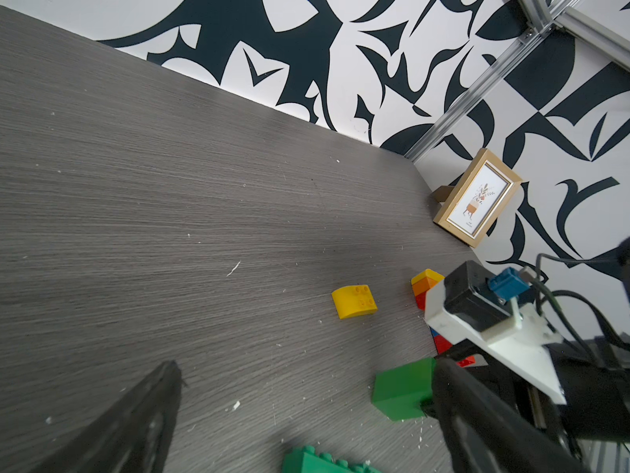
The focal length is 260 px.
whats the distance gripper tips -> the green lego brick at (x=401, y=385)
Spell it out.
Twenty-two centimetres
